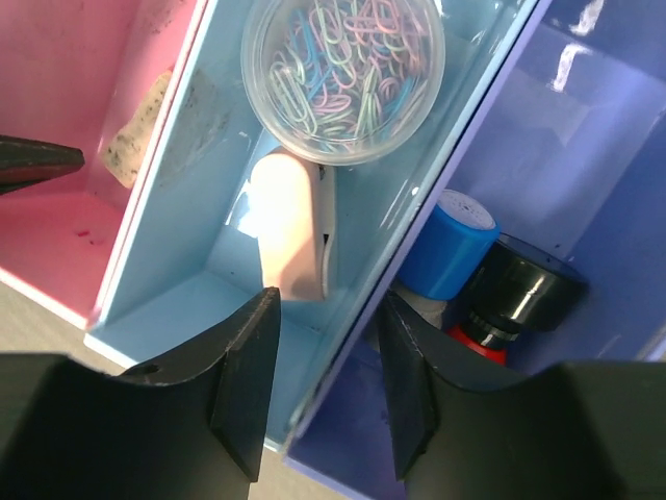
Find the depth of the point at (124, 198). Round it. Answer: Approx. 8 in.
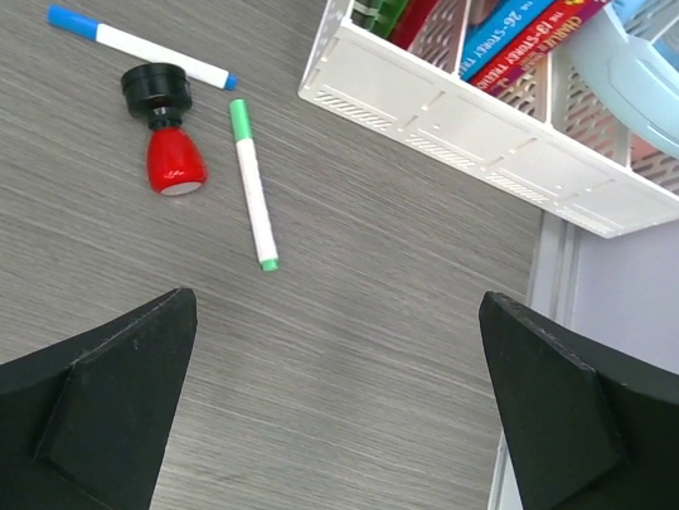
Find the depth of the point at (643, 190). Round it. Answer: Approx. 15 in.
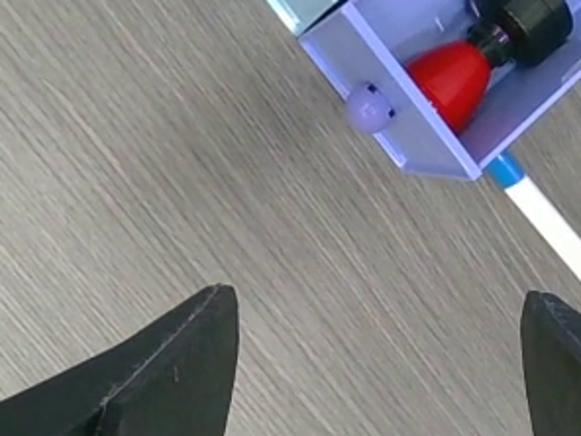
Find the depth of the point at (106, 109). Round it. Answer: Approx. 12 in.
